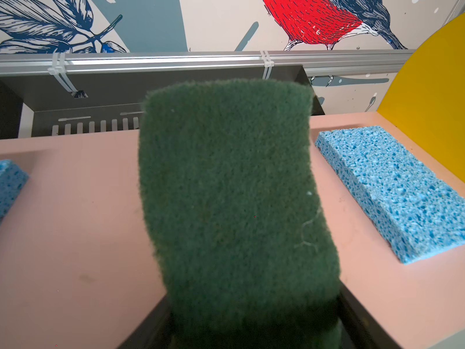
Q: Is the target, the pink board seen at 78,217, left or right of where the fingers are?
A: Left.
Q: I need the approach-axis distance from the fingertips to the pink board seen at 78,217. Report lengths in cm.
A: Roughly 3.7 centimetres.
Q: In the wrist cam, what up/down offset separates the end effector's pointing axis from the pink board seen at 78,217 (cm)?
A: Up 0.7 centimetres.
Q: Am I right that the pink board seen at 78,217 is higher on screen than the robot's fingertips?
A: Yes.
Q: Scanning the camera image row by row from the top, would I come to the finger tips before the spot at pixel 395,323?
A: Yes.
